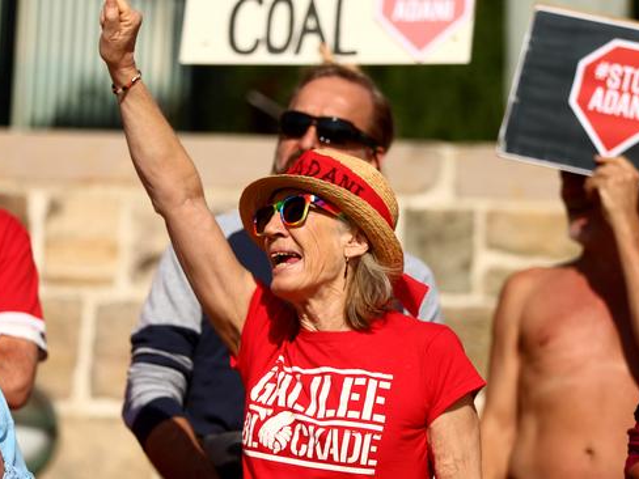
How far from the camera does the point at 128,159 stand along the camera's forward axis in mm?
13977

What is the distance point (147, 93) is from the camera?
8590 millimetres

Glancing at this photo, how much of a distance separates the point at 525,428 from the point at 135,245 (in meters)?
3.61

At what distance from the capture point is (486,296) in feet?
45.2

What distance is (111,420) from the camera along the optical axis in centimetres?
1384

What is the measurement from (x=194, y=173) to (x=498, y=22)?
8354 mm

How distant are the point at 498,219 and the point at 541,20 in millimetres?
3227

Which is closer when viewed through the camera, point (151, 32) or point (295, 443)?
point (295, 443)

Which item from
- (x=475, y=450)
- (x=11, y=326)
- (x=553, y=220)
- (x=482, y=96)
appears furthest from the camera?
(x=482, y=96)

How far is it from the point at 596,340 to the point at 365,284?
2352mm

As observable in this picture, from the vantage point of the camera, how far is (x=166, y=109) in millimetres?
15174

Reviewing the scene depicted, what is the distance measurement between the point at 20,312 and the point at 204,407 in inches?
23.3

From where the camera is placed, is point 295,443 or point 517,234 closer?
point 295,443

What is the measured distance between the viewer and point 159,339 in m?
9.73

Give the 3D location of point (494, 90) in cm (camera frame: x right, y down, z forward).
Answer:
(84, -72, 1676)

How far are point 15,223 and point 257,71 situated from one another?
676 cm

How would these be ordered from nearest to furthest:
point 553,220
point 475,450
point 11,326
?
1. point 475,450
2. point 11,326
3. point 553,220

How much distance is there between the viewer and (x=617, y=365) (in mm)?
10424

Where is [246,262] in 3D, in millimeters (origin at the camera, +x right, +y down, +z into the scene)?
(-206, 65, 9819)

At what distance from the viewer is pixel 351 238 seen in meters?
8.40

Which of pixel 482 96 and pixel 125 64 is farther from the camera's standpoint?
pixel 482 96

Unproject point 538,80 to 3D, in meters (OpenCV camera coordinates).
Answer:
(0.67, -0.49, 10.60)

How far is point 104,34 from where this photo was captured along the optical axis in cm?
850
